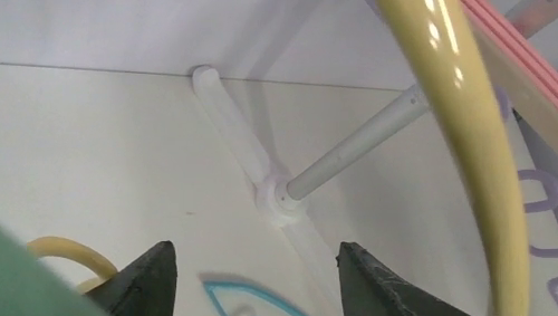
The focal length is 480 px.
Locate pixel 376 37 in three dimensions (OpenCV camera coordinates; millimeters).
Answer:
(124, -152, 627)

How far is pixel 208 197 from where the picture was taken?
53.9cm

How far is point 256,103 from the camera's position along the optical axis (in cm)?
62.9

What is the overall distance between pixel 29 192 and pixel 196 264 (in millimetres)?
180

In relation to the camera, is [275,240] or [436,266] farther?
[436,266]

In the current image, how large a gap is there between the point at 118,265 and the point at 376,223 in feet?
1.110

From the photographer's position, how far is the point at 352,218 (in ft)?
2.045

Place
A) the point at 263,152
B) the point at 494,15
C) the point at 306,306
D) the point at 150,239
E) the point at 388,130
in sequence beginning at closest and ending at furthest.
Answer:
the point at 494,15 → the point at 388,130 → the point at 150,239 → the point at 306,306 → the point at 263,152

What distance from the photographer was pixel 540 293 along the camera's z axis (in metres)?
0.736

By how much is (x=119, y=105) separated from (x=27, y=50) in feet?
0.346

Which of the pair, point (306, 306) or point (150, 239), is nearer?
point (150, 239)

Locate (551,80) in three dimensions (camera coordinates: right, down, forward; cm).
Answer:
(15.9, -4.4, 28.8)

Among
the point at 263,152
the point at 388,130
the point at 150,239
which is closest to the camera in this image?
the point at 388,130

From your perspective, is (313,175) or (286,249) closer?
(313,175)

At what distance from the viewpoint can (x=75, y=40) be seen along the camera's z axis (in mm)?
488

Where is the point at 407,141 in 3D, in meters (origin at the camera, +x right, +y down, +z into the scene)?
(0.194, -0.024, 0.735)

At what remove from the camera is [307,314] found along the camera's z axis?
0.535 metres

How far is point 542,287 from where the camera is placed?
2.439 feet

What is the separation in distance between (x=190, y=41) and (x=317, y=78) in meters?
0.210

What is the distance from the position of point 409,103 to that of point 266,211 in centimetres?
23.0

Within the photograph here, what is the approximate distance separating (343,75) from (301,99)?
7.4 centimetres

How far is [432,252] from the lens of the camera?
665mm

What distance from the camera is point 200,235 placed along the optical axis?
0.516m
